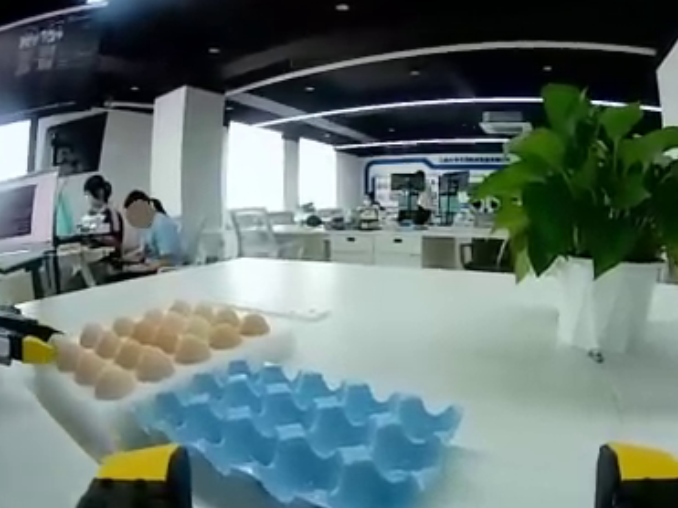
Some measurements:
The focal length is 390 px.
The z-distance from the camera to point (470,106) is 17 feet.
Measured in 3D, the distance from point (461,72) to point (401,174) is 6 feet.
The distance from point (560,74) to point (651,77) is 4 feet.
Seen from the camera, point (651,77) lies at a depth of 10 feet.
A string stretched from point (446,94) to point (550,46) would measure 6 feet.
